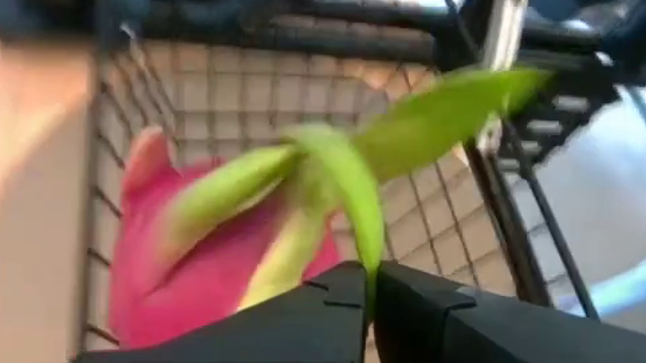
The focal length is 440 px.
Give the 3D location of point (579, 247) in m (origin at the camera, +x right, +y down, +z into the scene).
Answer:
(0.900, 0.231, 1.493)

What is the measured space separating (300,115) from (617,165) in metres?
1.840

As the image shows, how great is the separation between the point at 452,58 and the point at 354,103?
0.123 meters

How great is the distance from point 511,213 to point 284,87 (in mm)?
237

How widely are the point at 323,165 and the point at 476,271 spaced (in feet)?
0.916

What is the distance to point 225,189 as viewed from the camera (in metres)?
0.124

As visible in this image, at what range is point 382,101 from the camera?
17.55 inches

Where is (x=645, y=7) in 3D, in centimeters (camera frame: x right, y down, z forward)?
(35.7, -19.3, 48.7)

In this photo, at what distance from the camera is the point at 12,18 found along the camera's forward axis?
1.168 feet

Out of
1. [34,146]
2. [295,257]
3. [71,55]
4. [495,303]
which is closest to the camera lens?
[495,303]

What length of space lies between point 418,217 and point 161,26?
0.286 m

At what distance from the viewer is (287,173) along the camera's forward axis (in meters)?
0.121

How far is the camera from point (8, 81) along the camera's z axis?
349 millimetres

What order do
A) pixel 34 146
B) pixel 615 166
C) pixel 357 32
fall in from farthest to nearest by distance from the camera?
pixel 615 166 > pixel 357 32 > pixel 34 146

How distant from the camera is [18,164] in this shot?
311mm

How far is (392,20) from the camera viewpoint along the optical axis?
47.5 centimetres

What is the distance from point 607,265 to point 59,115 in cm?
169.4

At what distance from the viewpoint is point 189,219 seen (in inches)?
5.04

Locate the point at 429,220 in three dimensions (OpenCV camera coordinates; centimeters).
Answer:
(9.2, 3.4, 37.3)

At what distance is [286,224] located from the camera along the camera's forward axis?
12.2cm

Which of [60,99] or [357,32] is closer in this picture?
[60,99]

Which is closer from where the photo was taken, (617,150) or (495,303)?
(495,303)

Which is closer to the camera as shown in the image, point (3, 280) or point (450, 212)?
point (3, 280)
